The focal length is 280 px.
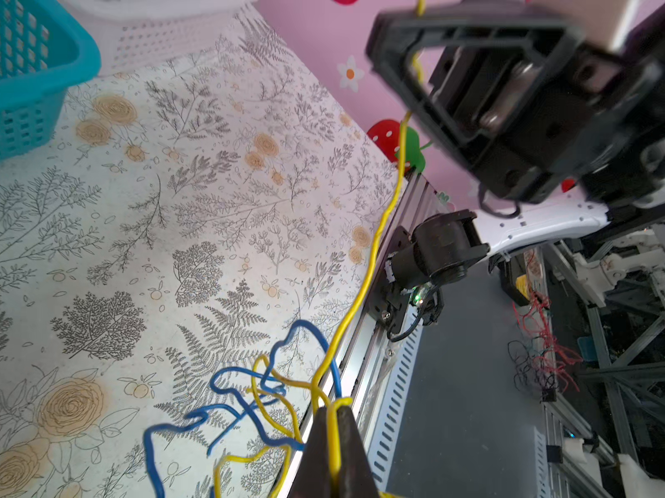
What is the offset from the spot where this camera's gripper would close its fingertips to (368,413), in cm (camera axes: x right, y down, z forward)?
(4.6, 14.4, 25.9)

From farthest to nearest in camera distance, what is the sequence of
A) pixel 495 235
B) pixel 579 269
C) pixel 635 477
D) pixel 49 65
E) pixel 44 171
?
pixel 579 269 → pixel 635 477 → pixel 495 235 → pixel 44 171 → pixel 49 65

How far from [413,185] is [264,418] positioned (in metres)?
0.53

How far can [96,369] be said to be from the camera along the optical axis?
228mm

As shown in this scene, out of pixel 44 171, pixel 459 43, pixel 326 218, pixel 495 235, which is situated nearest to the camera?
pixel 459 43

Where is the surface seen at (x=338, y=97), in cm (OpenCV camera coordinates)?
(1.4, -32.4, 65.7)

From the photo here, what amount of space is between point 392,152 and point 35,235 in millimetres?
630

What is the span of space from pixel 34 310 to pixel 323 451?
0.919 ft

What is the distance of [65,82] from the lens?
20.3 centimetres

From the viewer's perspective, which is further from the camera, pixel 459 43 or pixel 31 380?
pixel 31 380

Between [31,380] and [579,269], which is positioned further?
[579,269]

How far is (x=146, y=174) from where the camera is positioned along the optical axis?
31.4 cm

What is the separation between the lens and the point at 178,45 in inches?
14.60

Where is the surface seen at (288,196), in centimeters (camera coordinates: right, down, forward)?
(-6.6, -7.2, 41.9)

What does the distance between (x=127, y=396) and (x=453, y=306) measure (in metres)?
0.52

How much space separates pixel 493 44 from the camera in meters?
0.12

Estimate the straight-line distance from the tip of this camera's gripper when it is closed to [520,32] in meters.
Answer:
0.16

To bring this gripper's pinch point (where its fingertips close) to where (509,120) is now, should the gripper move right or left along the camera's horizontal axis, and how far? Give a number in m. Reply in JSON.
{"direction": "right", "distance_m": 0.085}

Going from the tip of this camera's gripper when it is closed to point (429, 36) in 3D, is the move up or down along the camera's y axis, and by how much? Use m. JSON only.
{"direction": "up", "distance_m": 0.132}

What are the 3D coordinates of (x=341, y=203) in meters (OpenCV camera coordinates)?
(0.015, -0.070, 0.480)

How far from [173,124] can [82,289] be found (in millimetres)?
212

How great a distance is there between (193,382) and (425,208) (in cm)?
54.4

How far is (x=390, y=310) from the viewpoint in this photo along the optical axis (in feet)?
1.41

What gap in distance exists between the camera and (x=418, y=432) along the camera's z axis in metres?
0.38

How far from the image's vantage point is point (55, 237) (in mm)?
249

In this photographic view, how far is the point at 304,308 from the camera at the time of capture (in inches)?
14.22
